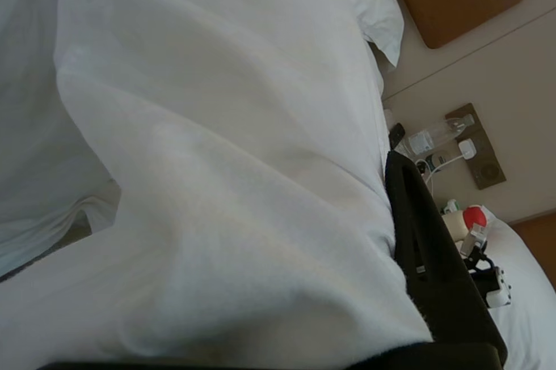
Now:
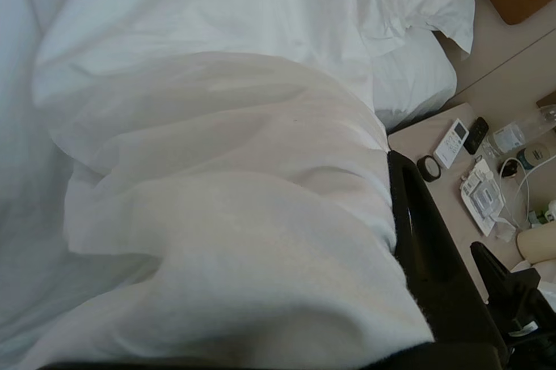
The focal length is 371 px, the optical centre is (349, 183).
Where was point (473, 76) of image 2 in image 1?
[395, 87]
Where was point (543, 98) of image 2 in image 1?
[450, 112]
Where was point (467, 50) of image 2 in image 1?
[394, 63]
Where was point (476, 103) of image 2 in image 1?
[396, 111]
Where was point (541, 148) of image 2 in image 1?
[445, 155]
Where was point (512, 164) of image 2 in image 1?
[421, 165]
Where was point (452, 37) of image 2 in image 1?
[383, 50]
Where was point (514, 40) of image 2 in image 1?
[432, 62]
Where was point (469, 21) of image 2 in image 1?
[398, 39]
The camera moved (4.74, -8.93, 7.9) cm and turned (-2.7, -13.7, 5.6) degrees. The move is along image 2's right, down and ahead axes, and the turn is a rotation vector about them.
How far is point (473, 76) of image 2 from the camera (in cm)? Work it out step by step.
In image 1: (395, 87)
Lens distortion: small
With the camera's turn undone = (395, 87) rotated by (2.7, 13.7, -5.6) degrees = (479, 53)
Shift in y = 53 - 76 = -23 px
Pixels from centre = 53 - 183 = -130 px
Depth = (focal length * move down - pixels from centre * move ahead) / shift = (371 * (-8.93) - (-130) * 7.9) / (-23) = (-3313.03 - (-1027)) / (-23) = -2286.03 / (-23) = 99.4 cm
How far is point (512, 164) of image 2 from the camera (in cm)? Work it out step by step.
In image 1: (421, 165)
Lens distortion: small
With the camera's turn undone = (421, 165) rotated by (2.7, 13.7, -5.6) degrees = (517, 133)
Shift in y = 133 - 164 = -31 px
Pixels from centre = 133 - 183 = -50 px
Depth = (focal length * move down - pixels from centre * move ahead) / shift = (371 * (-8.93) - (-50) * 7.9) / (-31) = (-3313.03 - (-395)) / (-31) = -2918.03 / (-31) = 94.1 cm
